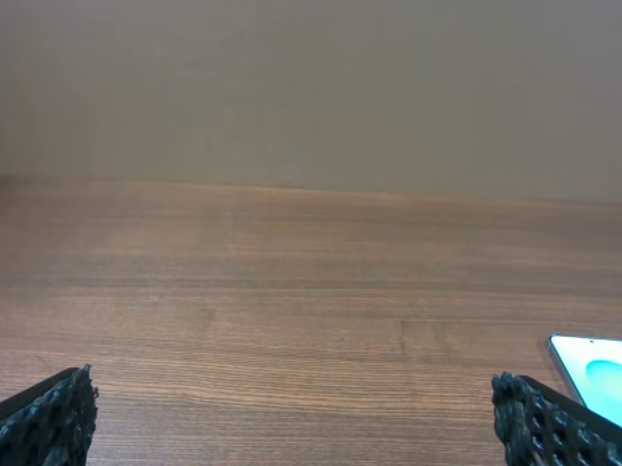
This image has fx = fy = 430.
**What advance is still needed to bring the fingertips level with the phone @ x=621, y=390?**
0.165 metres more.

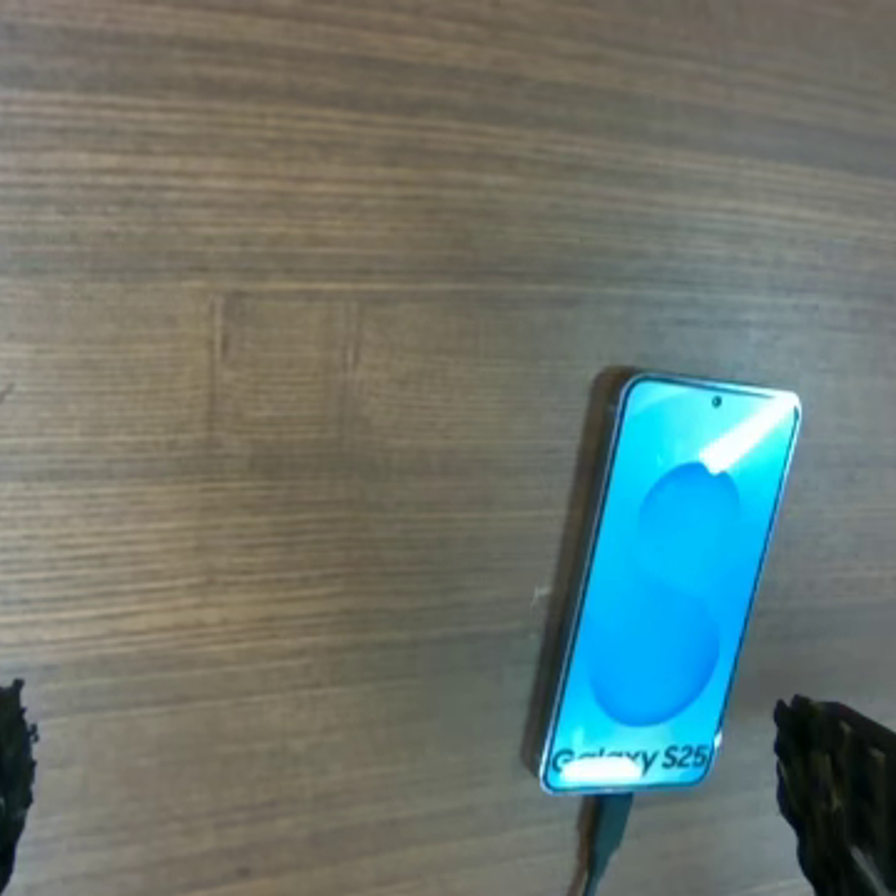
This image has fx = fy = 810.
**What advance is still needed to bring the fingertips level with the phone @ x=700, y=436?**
0.166 metres more.

